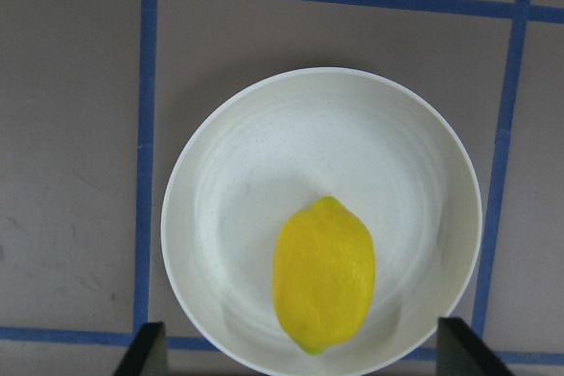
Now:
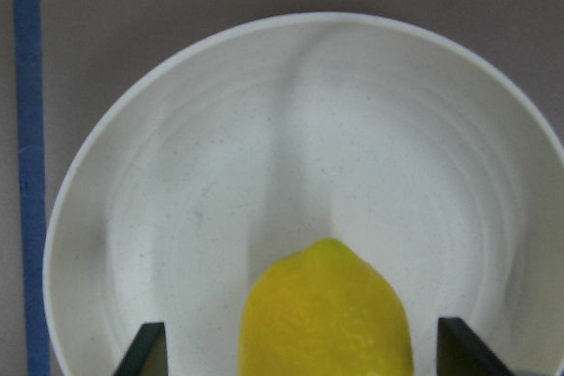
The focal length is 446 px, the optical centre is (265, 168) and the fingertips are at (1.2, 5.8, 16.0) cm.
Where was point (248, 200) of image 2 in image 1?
[278, 177]
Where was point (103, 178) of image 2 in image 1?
[194, 163]
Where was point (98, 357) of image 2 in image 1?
[186, 275]
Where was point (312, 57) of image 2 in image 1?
[317, 91]
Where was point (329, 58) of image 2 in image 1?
[327, 91]
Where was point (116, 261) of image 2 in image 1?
[197, 215]
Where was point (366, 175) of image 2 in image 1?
[350, 161]
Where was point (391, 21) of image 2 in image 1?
[363, 72]
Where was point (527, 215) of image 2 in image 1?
[448, 186]
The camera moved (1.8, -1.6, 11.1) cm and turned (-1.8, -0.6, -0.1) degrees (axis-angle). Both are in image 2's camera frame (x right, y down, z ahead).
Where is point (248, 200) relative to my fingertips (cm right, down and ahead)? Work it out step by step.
Match in image 1: (278, 177)
Lens distortion: small
Corrected for the turn = (278, 177) rotated by (1.8, 0.6, 0.1) degrees = (283, 163)
Parallax in y = 163 − 200 = -37 px
Pixels from centre = 163 − 168 = -5 px
Depth = (focal length × move down − pixels from centre × move ahead) / parallax = (446 × (-1.6) − (-5) × 11.1) / (-37) = (-713.6 − (-55.5)) / (-37) = -658.1 / (-37) = 17.8 cm
Right of the camera = (x − centre x) × depth / focal length = (248 − 265) × 17.8 / 446 = -0.7 cm
Down from the camera = (y − centre y) × depth / focal length = (200 − 168) × 17.8 / 446 = 1.3 cm
From the fingertips = (right, down, depth) − fingertips = (-0.7, 1.3, 17.8) − (1.2, 5.8, 16.0) = (-1.9, -4.5, 1.8) cm
Would the fingertips close on that exact spot? no
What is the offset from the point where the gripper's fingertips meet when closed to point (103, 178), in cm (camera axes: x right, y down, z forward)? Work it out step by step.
Match in image 1: (194, 163)
Lens distortion: small
Corrected for the turn = (194, 163) rotated by (1.8, 0.6, 0.1) degrees = (199, 149)
Parallax in x = 199 − 103 = 96 px
Pixels from centre = 199 − 265 = -66 px
Depth = (focal length × move right − pixels from centre × move ahead) / parallax = (446 × 1.8 − (-66) × 11.1) / 96 = (802.8 − (-732.6)) / 96 = 1535.4 / 96 = 16.0 cm
Right of the camera = (x − centre x) × depth / focal length = (103 − 265) × 16.0 / 446 = -5.8 cm
Down from the camera = (y − centre y) × depth / focal length = (178 − 168) × 16.0 / 446 = 0.4 cm
From the fingertips = (right, down, depth) − fingertips = (-5.8, 0.4, 16.0) − (1.2, 5.8, 16.0) = (-7.0, -5.4, 0.0) cm
Would the fingertips close on that exact spot? no
